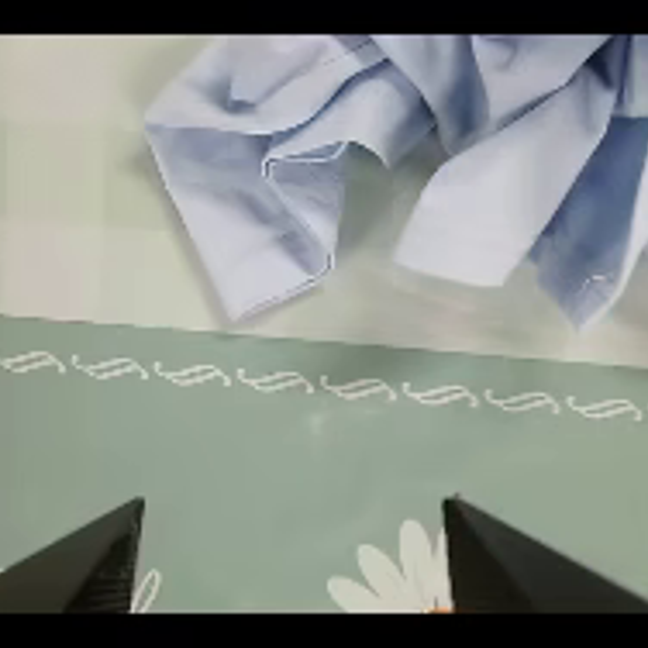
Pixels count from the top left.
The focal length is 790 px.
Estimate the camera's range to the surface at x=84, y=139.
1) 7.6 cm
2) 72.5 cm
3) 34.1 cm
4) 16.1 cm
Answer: 3
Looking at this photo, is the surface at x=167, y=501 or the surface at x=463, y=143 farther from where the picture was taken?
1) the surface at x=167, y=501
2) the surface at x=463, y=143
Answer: 1
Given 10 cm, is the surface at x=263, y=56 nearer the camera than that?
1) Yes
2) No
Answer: 2
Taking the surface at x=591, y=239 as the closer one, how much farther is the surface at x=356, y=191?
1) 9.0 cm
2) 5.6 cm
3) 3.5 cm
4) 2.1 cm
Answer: 1
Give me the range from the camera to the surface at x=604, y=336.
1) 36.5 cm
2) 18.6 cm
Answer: 1
